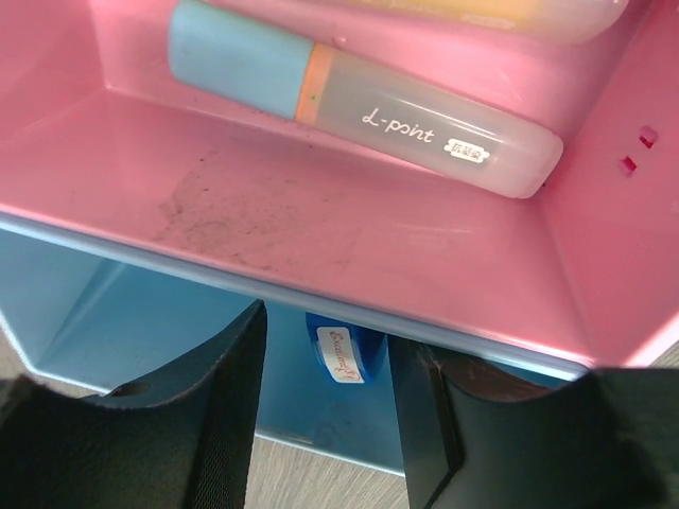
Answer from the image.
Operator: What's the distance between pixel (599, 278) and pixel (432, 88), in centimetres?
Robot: 6.7 cm.
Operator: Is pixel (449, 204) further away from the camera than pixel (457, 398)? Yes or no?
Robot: Yes.
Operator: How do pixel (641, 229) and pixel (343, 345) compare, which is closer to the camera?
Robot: Pixel (641, 229).
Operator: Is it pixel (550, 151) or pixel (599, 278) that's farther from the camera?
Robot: Pixel (550, 151).
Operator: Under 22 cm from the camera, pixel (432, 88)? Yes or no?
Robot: Yes.
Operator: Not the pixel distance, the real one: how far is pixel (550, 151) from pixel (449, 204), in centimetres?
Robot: 3.2 cm.
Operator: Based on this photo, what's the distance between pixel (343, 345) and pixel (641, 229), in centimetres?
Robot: 8.2 cm.
